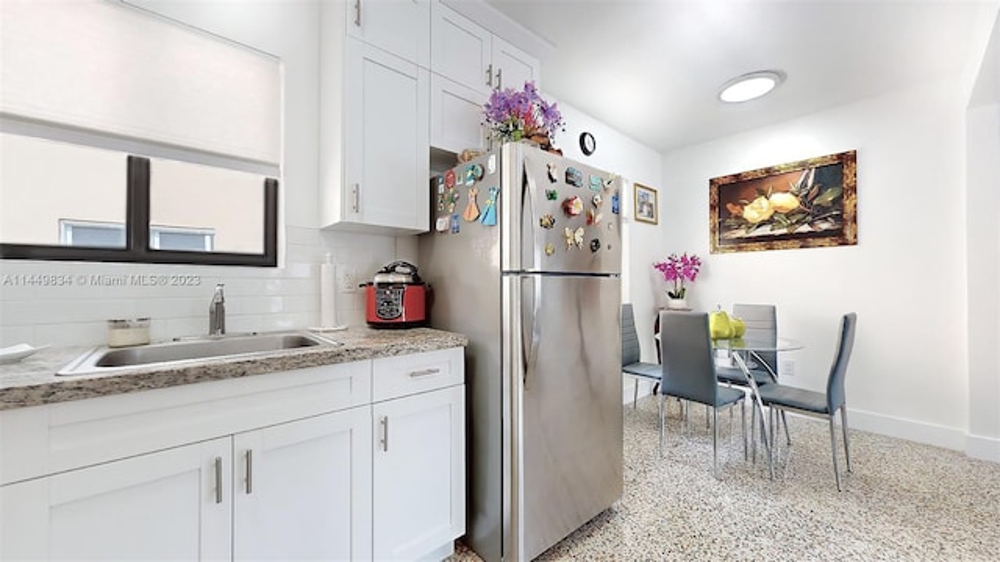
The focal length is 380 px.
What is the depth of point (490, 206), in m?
1.558
